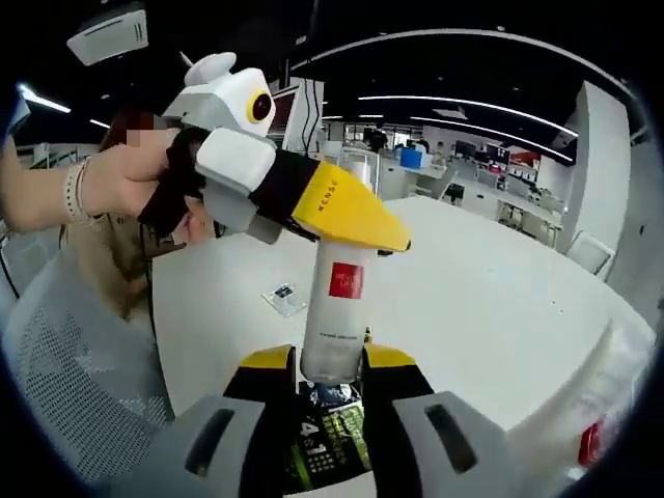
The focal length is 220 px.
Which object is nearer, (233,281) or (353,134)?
(233,281)

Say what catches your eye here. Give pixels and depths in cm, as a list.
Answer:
- small flat packet (284, 298): 31.0 cm

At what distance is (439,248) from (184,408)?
56.9 cm

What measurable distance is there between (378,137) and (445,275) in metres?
4.196

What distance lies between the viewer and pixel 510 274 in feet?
1.288

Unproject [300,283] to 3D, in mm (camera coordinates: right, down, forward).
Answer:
(-46, 56, 346)

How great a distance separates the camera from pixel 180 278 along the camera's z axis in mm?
323

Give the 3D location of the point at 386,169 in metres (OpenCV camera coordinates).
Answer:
(0.715, -0.994, 2.554)

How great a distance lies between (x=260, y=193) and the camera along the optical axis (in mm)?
79

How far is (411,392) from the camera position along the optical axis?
0.209 ft

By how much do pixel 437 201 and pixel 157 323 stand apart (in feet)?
3.704

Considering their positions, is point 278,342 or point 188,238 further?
point 278,342

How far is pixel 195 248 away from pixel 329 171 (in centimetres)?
45.4

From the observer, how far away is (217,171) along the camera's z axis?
74 millimetres

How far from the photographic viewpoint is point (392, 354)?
9.1 cm

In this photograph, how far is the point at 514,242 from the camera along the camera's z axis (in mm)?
585

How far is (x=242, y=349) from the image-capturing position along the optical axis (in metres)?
0.221

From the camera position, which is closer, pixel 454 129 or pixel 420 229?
pixel 420 229
